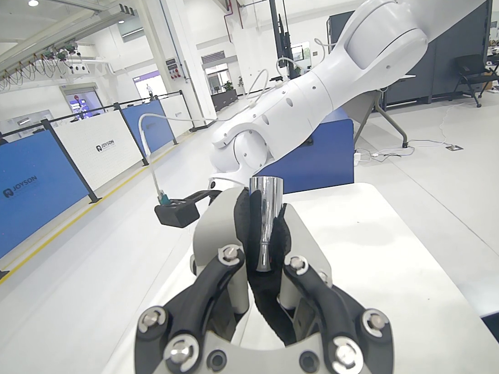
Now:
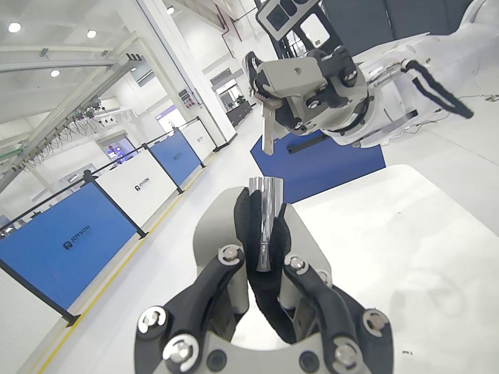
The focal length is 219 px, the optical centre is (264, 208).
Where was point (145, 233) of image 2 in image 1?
[97, 198]
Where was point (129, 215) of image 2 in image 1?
[84, 175]
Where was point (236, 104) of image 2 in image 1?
[222, 89]
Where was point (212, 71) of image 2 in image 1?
[205, 49]
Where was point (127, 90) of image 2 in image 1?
[109, 42]
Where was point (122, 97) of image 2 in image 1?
[101, 47]
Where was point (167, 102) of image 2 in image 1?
[150, 66]
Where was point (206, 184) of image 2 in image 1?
[175, 162]
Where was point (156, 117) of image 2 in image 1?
[134, 79]
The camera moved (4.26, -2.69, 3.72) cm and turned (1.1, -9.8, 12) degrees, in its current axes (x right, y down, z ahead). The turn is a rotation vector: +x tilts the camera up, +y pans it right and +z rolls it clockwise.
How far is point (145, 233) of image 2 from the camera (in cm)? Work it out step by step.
Match in image 1: (97, 198)
Lens distortion: too large to triangulate
Depth by eye ≈ 346.9 cm
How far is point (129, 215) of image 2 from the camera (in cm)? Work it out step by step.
Match in image 1: (84, 175)
Lens distortion: too large to triangulate
Depth by eye ≈ 346.0 cm
